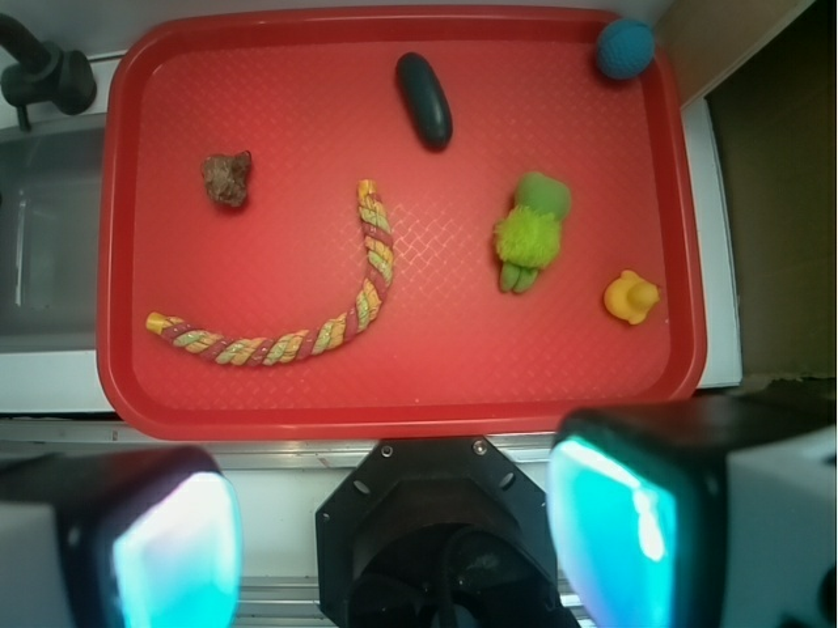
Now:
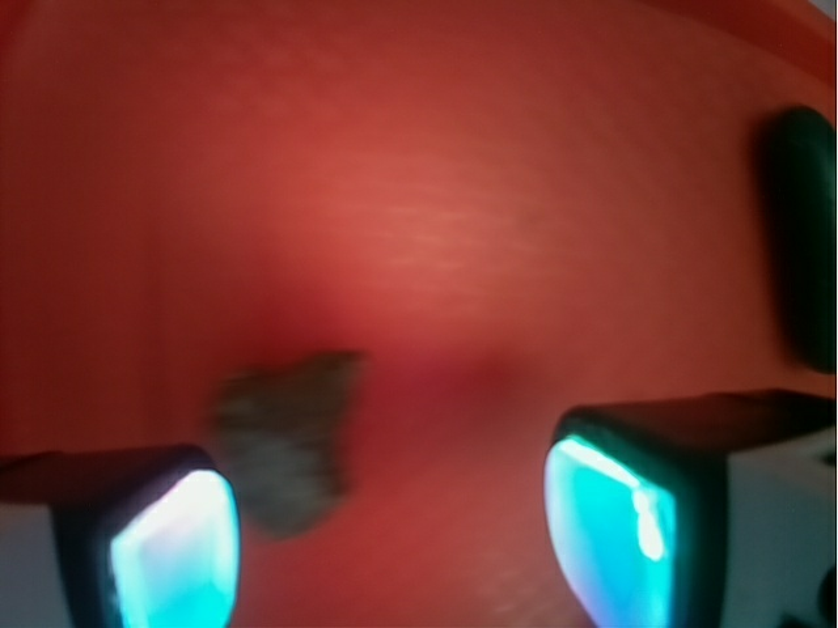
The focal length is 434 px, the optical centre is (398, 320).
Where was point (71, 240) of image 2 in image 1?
[167, 144]
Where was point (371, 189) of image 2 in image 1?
[261, 117]
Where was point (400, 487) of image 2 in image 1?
[279, 216]
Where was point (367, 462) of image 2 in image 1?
[266, 207]
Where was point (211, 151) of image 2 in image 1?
[211, 113]
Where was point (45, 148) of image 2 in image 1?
[159, 118]
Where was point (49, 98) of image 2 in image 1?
[160, 104]
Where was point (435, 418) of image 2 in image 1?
[290, 189]
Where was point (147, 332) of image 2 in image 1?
[191, 169]
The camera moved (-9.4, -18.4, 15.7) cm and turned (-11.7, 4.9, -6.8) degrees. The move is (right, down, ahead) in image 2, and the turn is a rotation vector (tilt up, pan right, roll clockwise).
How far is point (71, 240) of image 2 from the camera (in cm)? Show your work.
Same point in image 1: (167, 144)
Lens distortion: too large to triangulate
Depth ≈ 9.4 cm
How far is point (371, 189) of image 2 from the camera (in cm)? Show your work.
Same point in image 1: (261, 117)
Lens distortion: small
With the camera's turn undone = (261, 117) rotated by (11.7, -4.9, 6.8) degrees = (232, -34)
Disparity in y = -34 − 189 = -223 px
Pixels from centre = -34 − 320 = -354 px
Depth = (focal length × move down − pixels from centre × move ahead) / disparity = (434 × (-18.4) − (-354) × 15.7) / (-223) = (-7985.6 − (-5557.8)) / (-223) = -2427.8 / (-223) = 10.9 cm
